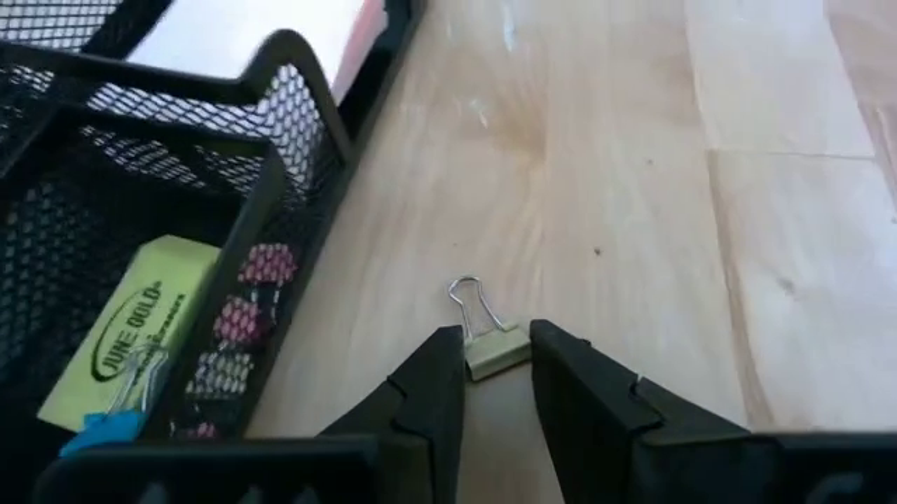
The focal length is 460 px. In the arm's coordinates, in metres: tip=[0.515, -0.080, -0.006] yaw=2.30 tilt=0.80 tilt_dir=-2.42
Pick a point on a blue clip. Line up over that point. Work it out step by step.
Blue clip: pixel (114, 417)
Spot straight below the gripper: (494, 336)
Error right in the picture ≈ -0.080 m
Error up in the picture ≈ -0.019 m
Picture right, in the arm's axes = (cos(yaw), sin(yaw)) = (cos(2.30), sin(2.30)) = (-0.666, 0.746)
Picture up, in the arm's axes = (-sin(yaw), cos(yaw)) = (-0.746, -0.666)
Move = error right × picture right + error up × picture up = -0.080 × (-0.666, 0.746) + (-0.019) × (-0.746, -0.666) = (0.067, -0.047) m
Target = tip + move = (0.515, -0.080) + (0.067, -0.047) = (0.582, -0.127) m
Distance to move = √(0.067² + (-0.047)²) = 0.082 m
Lined up before moving (within 0.02 m)? 0.082 ≥ 0.02, so no
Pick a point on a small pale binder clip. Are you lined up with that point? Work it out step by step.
Small pale binder clip: pixel (494, 349)
Spot straight below the gripper: (494, 336)
Error right in the picture ≈ -0.001 m
Error up in the picture ≈ -0.004 m
Picture right, in the arm's axes = (cos(yaw), sin(yaw)) = (cos(2.30), sin(2.30)) = (-0.666, 0.746)
Picture up, in the arm's axes = (-sin(yaw), cos(yaw)) = (-0.746, -0.666)
Move = error right × picture right + error up × picture up = -0.001 × (-0.666, 0.746) + (-0.004) × (-0.746, -0.666) = (0.004, 0.002) m
Target = tip + move = (0.515, -0.080) + (0.004, 0.002) = (0.519, -0.078) m
Distance to move = √(0.004² + 0.002²) = 0.004 m
Lined up (within 0.02 m)? 0.004 < 0.02, so yes
